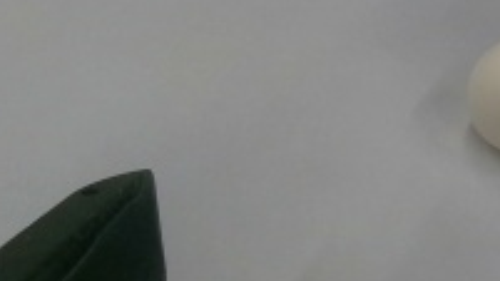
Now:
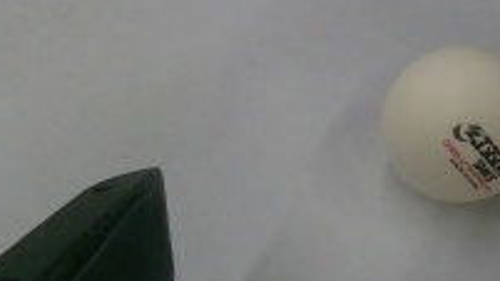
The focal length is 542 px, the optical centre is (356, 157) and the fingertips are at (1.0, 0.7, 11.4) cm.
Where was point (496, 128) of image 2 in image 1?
out of view
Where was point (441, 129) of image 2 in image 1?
out of view
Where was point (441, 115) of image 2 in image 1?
out of view
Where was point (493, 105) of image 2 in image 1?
out of view
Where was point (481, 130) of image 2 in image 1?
out of view
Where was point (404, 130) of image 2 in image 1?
[487, 93]
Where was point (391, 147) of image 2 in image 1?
[475, 108]
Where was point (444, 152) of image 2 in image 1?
out of view
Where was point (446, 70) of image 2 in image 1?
out of view
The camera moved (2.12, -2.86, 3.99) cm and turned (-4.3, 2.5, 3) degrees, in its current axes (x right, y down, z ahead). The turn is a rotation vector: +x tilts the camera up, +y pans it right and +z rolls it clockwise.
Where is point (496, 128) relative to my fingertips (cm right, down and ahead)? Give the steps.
Match in image 1: out of view, so can't triangulate
Depth ≈ 12.3 cm
Right of the camera = (x − centre x) × depth / focal length = (496 − 356) × 12.3 / 542 = 3.2 cm
Down from the camera = (y − centre y) × depth / focal length = (128 − 157) × 12.3 / 542 = -0.7 cm
From the fingertips = (right, down, depth) − fingertips = (3.2, -0.7, 12.3) − (1.0, 0.7, 11.4) = (2.2, -1.4, 0.9) cm
If I closed now, would that point be between the fingertips? maybe
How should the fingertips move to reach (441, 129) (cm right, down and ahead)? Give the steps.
Match in image 1: out of view, so can't triangulate
Depth ≈ 12.3 cm
Right of the camera = (x − centre x) × depth / focal length = (441 − 356) × 12.3 / 542 = 1.9 cm
Down from the camera = (y − centre y) × depth / focal length = (129 − 157) × 12.3 / 542 = -0.6 cm
From the fingertips = (right, down, depth) − fingertips = (1.9, -0.6, 12.3) − (1.0, 0.7, 11.4) = (0.9, -1.3, 0.9) cm
If I closed now, would that point be between the fingertips? maybe
